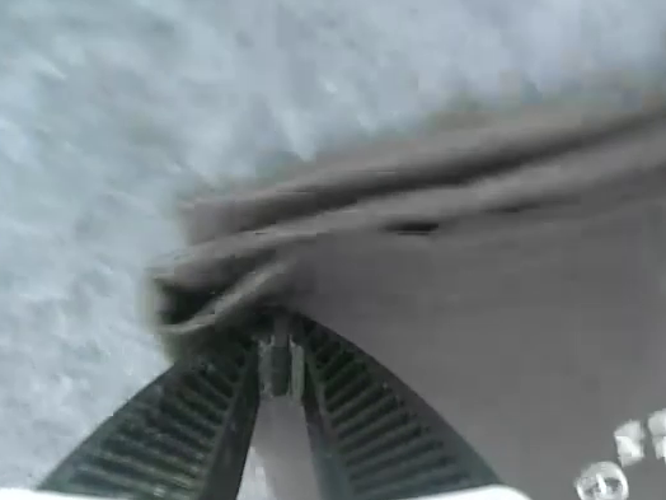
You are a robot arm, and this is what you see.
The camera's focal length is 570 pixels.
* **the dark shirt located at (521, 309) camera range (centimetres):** 14.0
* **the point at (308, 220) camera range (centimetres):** 13.2
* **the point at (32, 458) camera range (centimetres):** 18.6
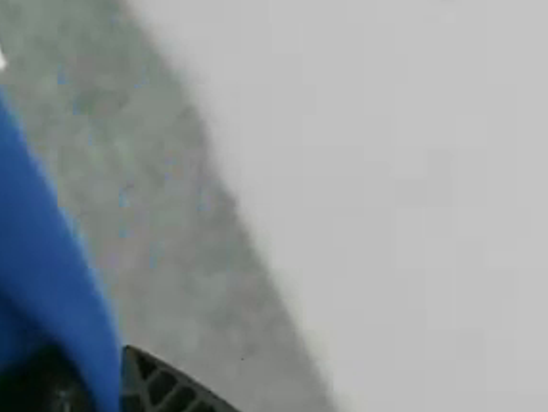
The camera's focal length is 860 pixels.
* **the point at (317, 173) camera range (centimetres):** 38.1
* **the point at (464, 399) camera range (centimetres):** 43.7
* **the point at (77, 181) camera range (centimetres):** 28.8
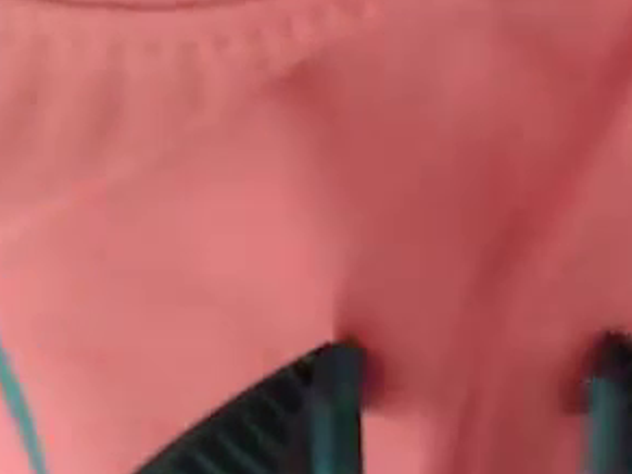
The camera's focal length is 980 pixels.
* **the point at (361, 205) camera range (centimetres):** 11.7
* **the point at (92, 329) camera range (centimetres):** 12.8
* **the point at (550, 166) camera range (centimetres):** 11.5
